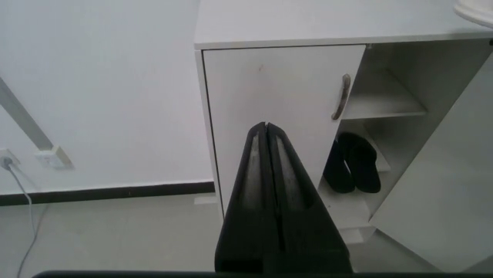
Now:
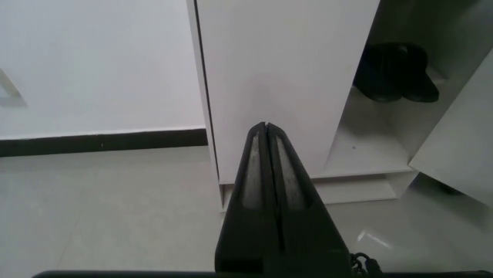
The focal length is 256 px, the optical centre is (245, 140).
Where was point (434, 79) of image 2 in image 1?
[382, 166]
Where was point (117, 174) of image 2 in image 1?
[144, 218]
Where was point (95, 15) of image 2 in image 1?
[134, 114]
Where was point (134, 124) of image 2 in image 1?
[157, 179]
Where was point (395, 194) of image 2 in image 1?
[360, 237]
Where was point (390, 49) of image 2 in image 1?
[352, 145]
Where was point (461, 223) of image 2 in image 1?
[407, 260]
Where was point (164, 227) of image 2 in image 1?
[184, 264]
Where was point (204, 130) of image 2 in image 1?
[212, 182]
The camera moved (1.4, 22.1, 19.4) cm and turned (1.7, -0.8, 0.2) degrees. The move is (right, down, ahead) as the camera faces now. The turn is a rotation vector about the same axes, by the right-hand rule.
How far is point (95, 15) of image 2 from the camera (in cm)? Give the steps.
In image 1: (134, 114)
Lens distortion: small
Corrected for the turn = (134, 114) rotated by (-1.7, 0.8, -0.2) degrees = (138, 122)
Disparity in y = 122 - 15 = 107 px
Pixels from centre = 122 - 140 = -18 px
Depth = (focal length · move down - pixels from centre · move ahead) / disparity = (256 · 22.1 - (-18) · 19.4) / 107 = (5657.6 - (-349.2)) / 107 = 6006.8 / 107 = 56.1 cm
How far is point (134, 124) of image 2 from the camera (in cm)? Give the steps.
In image 1: (157, 179)
Lens distortion: small
Corrected for the turn = (157, 179) rotated by (-1.7, 0.8, -0.2) degrees = (161, 187)
Disparity in y = 187 - 124 = 63 px
Pixels from centre = 187 - 140 = 47 px
Depth = (focal length · move down - pixels from centre · move ahead) / disparity = (256 · 22.1 - 47 · 19.4) / 63 = (5657.6 - 911.8) / 63 = 4745.8 / 63 = 75.3 cm
